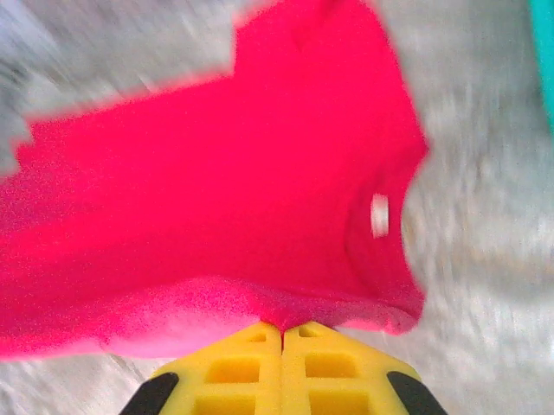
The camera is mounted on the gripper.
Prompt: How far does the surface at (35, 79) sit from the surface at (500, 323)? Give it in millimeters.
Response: Straight line: 852 millimeters.

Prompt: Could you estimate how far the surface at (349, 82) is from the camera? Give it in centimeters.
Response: Roughly 38.8 centimeters.

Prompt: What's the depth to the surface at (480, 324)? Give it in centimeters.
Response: Somewhere near 29.4 centimeters.

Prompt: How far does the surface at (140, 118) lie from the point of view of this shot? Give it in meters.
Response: Somewhere near 0.432 meters.

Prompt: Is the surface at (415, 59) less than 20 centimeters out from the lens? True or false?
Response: false

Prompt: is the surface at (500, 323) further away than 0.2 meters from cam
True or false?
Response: true

